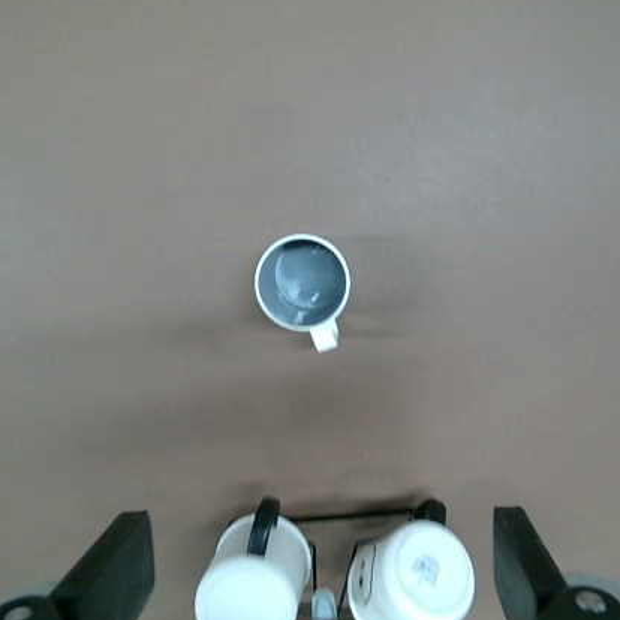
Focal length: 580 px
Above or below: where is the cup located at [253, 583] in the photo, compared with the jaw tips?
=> In the photo, the cup located at [253, 583] is below the jaw tips.
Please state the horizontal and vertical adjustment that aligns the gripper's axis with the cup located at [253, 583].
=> The gripper should go 7.7cm left and 20.6cm down.
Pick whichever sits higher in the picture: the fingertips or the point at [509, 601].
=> In the picture, the fingertips appear higher than the point at [509, 601].
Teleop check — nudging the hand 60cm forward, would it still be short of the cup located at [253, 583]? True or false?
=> false
